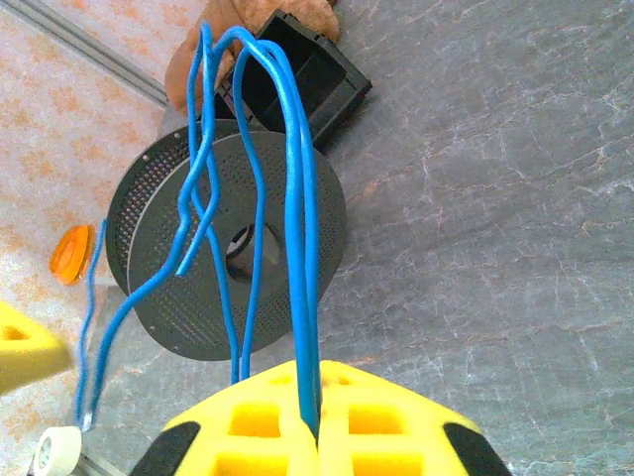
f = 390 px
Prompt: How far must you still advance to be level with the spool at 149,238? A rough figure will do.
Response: The spool at 149,238 is 162 mm ahead.

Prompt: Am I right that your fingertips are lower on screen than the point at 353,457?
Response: No.

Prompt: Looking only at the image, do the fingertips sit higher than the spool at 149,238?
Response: No.

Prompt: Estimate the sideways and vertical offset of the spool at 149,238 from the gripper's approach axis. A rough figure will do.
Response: It's 115 mm to the left and 43 mm down in the gripper's frame.

